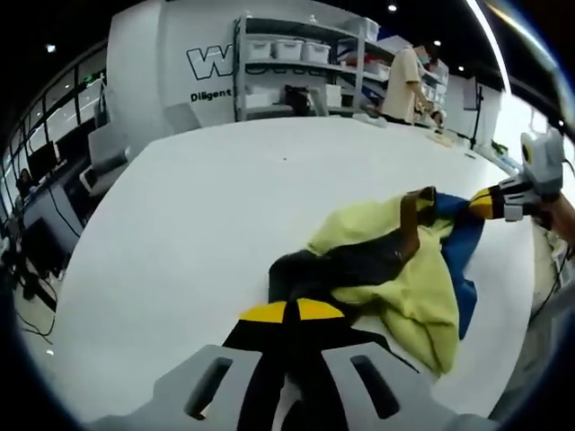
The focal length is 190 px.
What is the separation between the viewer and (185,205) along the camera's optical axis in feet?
0.909

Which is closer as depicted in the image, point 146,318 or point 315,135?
point 146,318

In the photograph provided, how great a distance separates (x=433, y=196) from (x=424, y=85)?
415.3 cm

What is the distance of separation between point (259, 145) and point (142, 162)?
400mm

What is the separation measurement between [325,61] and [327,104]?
59.3cm

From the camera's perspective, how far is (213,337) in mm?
127

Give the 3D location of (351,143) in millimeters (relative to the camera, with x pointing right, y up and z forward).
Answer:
(193, 233, 564)

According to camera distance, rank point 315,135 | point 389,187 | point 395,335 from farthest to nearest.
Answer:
1. point 315,135
2. point 389,187
3. point 395,335

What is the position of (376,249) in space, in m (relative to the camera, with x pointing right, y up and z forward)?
(0.077, -0.031, 0.159)

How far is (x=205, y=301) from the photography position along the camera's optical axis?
15.4 centimetres

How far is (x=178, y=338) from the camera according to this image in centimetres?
11.9

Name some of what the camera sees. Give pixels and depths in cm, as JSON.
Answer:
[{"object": "crumpled garment", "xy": [395, 269], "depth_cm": 14.2}, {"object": "standing person", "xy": [405, 85], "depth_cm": 104.3}, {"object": "white table", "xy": [225, 197], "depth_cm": 29.5}]

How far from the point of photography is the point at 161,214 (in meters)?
0.256

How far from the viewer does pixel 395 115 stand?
48.65 inches

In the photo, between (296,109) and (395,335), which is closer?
(395,335)

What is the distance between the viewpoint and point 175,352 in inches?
4.25

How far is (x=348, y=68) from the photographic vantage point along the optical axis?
1760 mm

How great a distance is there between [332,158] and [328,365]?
44.2 centimetres
